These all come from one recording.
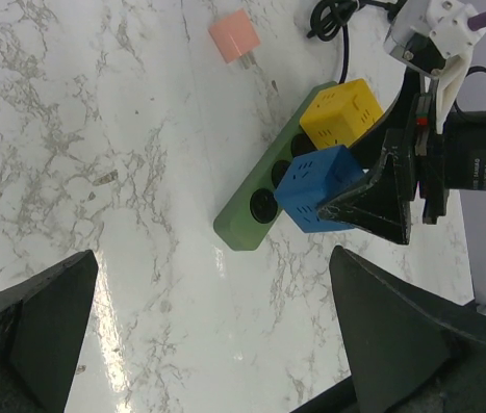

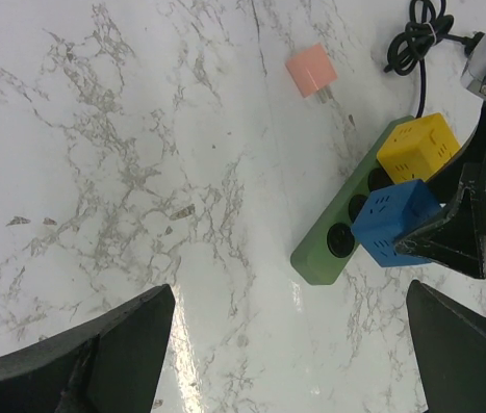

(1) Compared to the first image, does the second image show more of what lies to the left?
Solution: Yes
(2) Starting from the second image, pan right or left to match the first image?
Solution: Right
